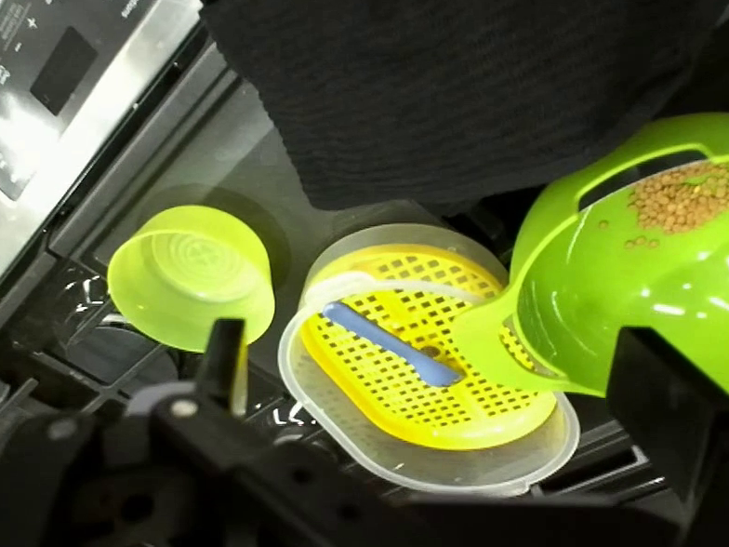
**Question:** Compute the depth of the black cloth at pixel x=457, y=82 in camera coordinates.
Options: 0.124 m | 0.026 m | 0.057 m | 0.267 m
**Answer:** 0.267 m

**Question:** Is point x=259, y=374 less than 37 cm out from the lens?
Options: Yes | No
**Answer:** No

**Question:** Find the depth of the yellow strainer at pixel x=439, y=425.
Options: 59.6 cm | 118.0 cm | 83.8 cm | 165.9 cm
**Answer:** 59.6 cm

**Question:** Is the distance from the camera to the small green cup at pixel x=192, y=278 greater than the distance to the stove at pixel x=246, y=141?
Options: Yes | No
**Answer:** Yes

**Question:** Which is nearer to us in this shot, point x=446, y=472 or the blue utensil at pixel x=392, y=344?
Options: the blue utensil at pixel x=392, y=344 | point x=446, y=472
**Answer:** the blue utensil at pixel x=392, y=344

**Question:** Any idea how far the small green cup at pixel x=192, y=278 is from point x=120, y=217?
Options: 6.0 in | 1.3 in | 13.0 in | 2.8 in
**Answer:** 2.8 in

